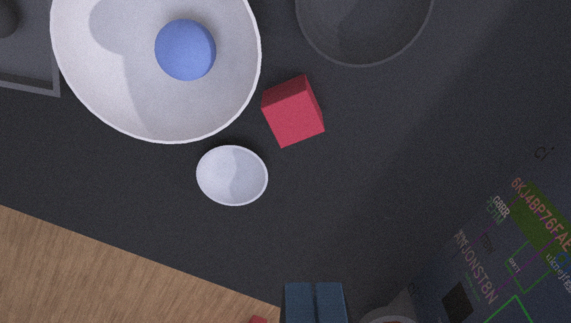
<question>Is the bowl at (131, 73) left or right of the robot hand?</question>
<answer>Left</answer>
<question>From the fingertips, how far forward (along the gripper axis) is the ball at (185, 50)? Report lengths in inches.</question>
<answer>11.8 inches</answer>
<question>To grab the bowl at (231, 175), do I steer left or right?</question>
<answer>Left</answer>
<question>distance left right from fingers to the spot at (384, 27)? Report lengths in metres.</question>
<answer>0.098 metres to the right</answer>
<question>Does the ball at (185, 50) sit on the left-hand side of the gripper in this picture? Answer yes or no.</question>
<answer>Yes</answer>
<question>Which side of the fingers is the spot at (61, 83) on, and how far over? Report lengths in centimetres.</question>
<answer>22.7 centimetres to the left</answer>
